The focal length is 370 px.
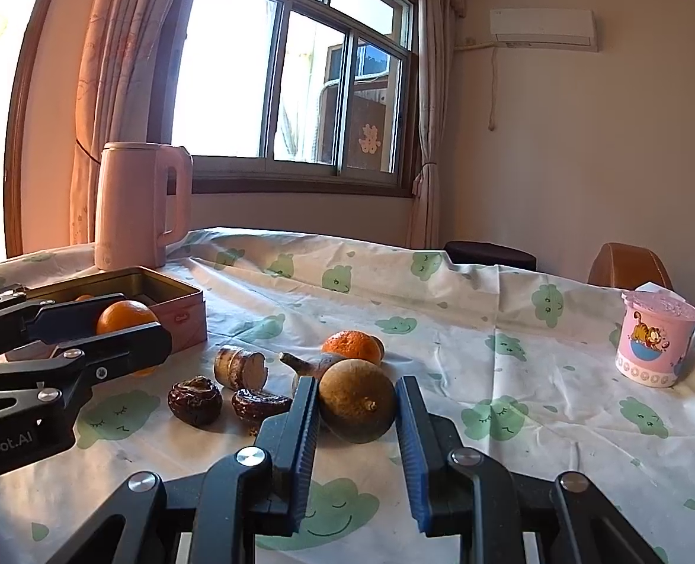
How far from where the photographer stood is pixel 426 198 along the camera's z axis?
242.3 centimetres

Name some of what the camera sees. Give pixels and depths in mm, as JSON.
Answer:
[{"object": "brown round fruit", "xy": [357, 399], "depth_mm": 104}]

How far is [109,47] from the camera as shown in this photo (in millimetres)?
798

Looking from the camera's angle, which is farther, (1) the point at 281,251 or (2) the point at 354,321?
(1) the point at 281,251

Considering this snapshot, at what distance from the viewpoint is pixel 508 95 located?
87.07 inches

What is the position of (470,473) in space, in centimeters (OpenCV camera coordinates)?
(2.7, 4.2, 6.9)

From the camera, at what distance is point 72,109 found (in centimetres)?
83.5

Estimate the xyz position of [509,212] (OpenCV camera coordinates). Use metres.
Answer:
(1.153, -0.500, 2.381)

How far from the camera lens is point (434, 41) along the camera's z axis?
2.073m

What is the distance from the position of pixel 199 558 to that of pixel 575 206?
2.606 m

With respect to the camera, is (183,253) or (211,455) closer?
(211,455)

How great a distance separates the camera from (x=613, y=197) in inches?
73.55

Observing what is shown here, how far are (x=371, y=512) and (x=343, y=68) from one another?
2187mm

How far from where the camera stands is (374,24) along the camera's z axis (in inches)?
82.12

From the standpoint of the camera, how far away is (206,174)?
1392mm

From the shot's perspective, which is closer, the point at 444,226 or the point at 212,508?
the point at 212,508

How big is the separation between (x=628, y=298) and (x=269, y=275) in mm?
464

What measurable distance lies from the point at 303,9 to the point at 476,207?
5.905 feet
